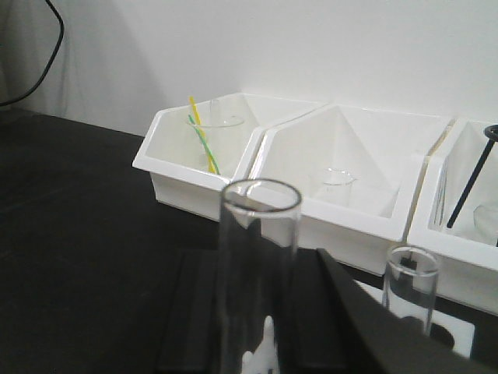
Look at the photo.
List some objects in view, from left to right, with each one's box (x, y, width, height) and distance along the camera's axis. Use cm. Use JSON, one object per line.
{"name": "white storage bin", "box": [133, 93, 190, 127], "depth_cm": 48.5}
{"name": "clear glass", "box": [186, 99, 62, 78], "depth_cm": 54.2}
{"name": "clear glass", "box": [216, 179, 85, 195], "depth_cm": 9.0}
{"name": "white storage bin", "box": [250, 104, 200, 170], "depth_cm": 52.1}
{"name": "clear glass", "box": [310, 168, 46, 38], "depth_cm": 49.9}
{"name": "clear glass", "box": [382, 246, 58, 89], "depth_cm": 19.8}
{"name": "white storage bin", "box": [408, 118, 90, 196], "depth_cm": 29.7}
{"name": "clear glass", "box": [474, 201, 24, 45], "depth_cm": 36.9}

